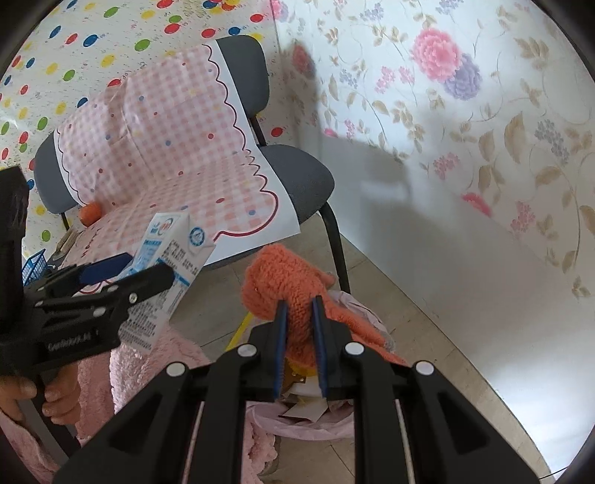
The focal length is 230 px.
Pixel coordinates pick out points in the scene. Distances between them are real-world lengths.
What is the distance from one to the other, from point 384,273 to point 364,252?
0.110 metres

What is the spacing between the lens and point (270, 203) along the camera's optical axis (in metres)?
0.311

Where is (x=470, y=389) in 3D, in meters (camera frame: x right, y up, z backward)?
(0.496, -0.394, -0.421)

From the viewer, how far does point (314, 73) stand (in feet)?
1.800

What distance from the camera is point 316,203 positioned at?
321 mm

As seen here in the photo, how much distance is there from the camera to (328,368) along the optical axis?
73 millimetres

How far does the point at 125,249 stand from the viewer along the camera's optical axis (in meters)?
0.296

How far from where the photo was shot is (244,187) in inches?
14.35

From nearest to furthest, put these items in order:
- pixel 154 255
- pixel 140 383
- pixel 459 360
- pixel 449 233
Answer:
pixel 154 255 < pixel 140 383 < pixel 449 233 < pixel 459 360

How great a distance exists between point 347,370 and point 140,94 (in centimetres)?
68.9

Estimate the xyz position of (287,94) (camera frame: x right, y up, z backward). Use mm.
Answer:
(-37, 603, -736)

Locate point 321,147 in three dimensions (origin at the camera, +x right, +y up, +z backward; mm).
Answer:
(88, 364, -748)

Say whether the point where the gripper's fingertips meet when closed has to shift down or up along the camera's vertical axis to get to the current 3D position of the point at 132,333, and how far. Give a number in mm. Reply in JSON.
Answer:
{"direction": "down", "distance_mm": 20}

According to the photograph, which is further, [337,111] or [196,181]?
[337,111]

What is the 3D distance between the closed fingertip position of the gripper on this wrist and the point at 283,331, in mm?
36

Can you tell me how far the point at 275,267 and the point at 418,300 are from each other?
0.643 m

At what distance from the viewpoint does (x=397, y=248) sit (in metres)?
0.632

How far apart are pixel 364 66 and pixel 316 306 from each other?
555 millimetres

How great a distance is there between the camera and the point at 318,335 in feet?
0.301

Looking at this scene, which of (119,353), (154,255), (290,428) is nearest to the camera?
(154,255)

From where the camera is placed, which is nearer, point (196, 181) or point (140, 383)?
point (140, 383)

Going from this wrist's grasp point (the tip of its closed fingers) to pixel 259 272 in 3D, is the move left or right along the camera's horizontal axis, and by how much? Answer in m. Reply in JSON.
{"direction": "left", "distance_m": 0.025}

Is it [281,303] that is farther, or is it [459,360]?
[459,360]

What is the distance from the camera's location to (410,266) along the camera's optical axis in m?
0.608

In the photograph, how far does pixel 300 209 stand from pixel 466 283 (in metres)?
0.427

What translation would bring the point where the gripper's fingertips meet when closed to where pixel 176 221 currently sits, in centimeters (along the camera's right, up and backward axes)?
(-8.7, 5.8, -1.8)

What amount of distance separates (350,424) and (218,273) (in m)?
0.762
